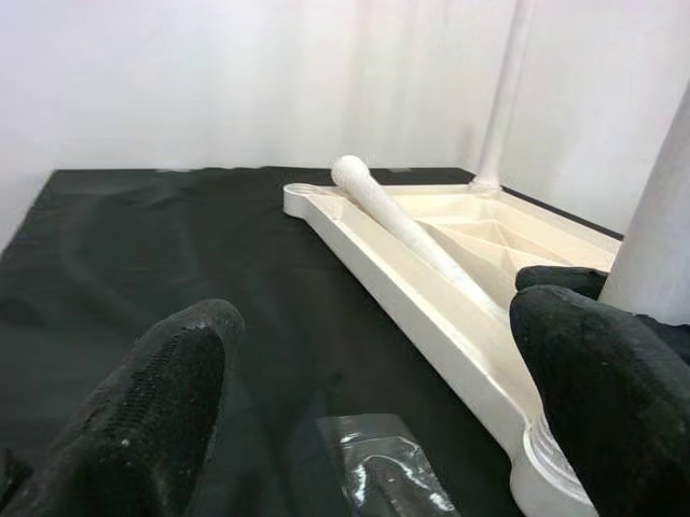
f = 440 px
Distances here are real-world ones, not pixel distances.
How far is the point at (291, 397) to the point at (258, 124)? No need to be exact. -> ~62 cm
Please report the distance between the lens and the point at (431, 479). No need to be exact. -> ~24 cm
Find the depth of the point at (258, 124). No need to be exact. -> ~79 cm
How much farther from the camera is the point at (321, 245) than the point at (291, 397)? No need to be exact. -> ~22 cm
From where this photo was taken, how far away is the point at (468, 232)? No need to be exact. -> ~58 cm
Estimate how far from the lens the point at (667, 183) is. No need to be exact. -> ~18 cm
